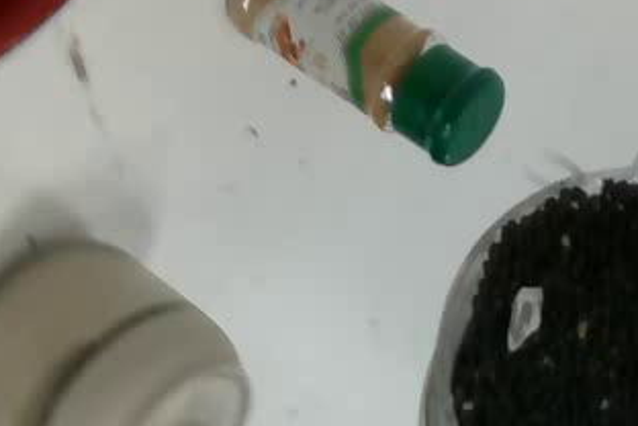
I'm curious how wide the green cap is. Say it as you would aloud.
thirty-six millimetres
